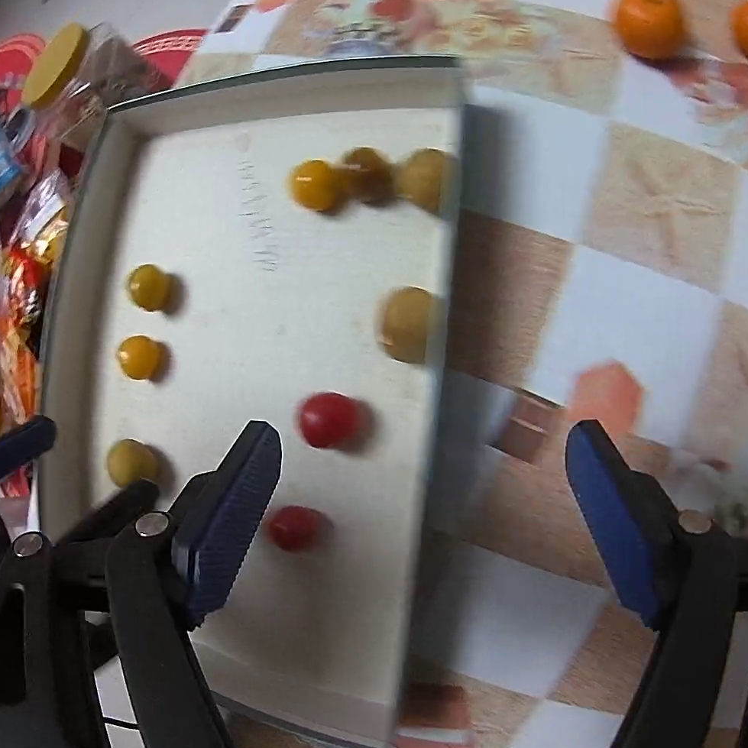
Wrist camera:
Input: Please work out how wide the red cherry tomato at (328, 418) is. I need it in millimeters.
Output: 23
Input: Can you tell how far the red cherry tomato at (328, 418) is from the camera (millimeters)?
Output: 171
